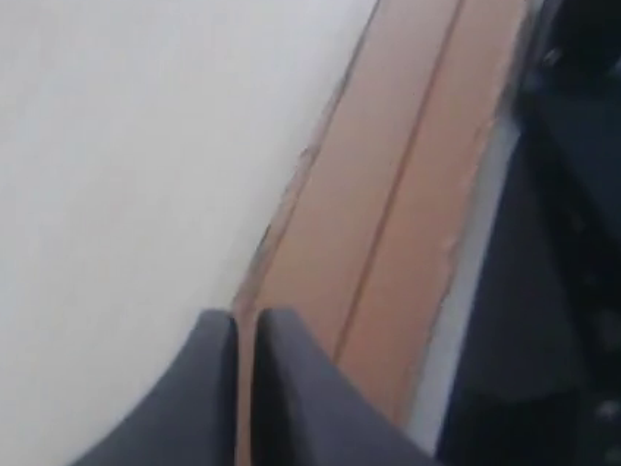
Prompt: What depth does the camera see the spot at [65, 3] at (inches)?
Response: ~24.0 in

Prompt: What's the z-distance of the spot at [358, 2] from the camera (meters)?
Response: ~0.612 m

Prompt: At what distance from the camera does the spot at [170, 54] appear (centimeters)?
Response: ~58.2 cm

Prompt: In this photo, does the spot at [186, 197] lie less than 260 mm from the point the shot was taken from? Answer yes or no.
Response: no

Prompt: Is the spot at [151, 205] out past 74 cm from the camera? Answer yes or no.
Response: no

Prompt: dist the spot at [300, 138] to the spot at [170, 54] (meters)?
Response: ~0.139 m

